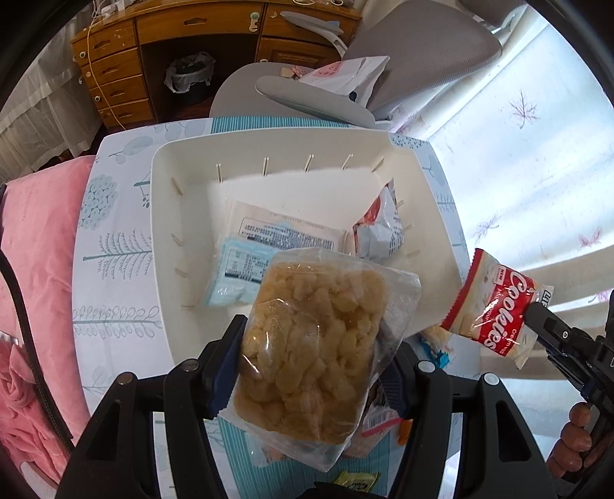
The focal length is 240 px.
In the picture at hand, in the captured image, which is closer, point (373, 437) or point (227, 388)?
point (227, 388)

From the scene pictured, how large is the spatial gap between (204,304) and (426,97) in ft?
1.77

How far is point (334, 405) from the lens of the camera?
0.256 feet

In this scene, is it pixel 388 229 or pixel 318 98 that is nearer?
pixel 388 229

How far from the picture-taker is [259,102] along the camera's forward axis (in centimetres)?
55.7

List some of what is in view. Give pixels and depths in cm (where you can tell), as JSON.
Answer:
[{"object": "white bin", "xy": [165, 215], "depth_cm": 20.4}, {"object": "crinkled red-and-grey bag", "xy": [380, 225], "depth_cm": 24.0}, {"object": "red-and-white cookie packet", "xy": [499, 311]}]

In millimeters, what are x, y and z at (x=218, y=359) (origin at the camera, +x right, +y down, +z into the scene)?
(-32, 36, 77)

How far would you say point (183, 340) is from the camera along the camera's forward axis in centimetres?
18.0

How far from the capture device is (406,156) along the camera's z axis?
27.8cm

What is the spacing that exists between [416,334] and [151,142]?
1.575 feet

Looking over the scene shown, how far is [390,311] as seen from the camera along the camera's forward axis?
0.09m

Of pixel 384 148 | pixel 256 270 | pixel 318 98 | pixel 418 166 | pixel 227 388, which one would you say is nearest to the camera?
pixel 227 388

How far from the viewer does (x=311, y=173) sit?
31.4cm

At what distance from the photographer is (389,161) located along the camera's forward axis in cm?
30.9

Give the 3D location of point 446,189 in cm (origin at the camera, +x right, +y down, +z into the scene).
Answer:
(28.0, -14.1, 39.5)

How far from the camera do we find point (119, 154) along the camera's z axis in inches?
9.79

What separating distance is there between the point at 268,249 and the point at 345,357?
17.9 cm

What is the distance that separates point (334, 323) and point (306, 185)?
255 mm
